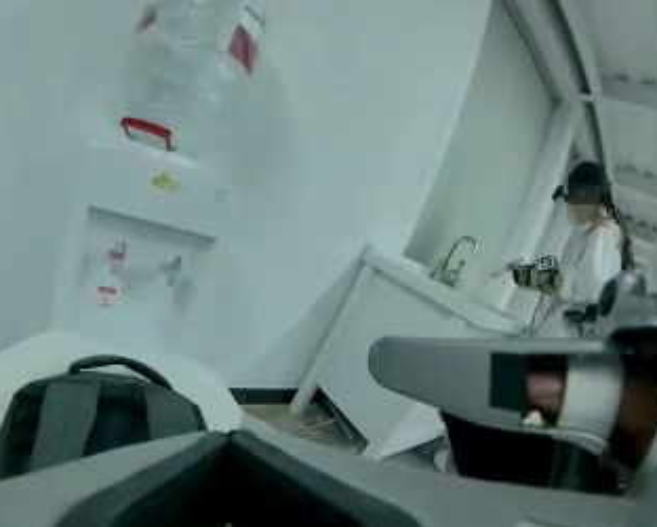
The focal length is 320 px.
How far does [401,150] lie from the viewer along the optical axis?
49.20 inches

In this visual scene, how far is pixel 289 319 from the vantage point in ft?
3.973

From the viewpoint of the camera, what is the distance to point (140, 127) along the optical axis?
1.572 ft

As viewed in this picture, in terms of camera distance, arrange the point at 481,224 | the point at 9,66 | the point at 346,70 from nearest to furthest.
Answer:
the point at 9,66 → the point at 346,70 → the point at 481,224

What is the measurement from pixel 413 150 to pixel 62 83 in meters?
1.217

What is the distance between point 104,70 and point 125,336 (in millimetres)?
633

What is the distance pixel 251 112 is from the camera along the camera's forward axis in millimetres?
837

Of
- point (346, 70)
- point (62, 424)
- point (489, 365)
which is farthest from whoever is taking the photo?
point (346, 70)

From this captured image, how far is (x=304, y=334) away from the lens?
1.290m

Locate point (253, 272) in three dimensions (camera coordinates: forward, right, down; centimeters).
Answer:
(103.2, -24.4, 3.0)

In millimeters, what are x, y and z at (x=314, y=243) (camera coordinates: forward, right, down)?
(1143, -47, -72)

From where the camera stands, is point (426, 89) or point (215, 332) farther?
point (426, 89)

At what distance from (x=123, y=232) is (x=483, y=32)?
69.57 inches

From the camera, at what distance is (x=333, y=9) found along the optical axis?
87.7 centimetres

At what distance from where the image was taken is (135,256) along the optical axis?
500 mm

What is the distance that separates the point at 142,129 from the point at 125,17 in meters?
0.380

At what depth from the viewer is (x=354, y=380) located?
4.109 ft

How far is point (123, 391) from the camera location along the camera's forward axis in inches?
13.28

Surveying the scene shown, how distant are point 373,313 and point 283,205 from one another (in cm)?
54.9

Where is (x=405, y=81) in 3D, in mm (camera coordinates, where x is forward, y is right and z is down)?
(1147, 313, -672)

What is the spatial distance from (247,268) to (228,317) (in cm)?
18.6

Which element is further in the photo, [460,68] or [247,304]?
[460,68]

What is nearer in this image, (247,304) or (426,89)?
(247,304)
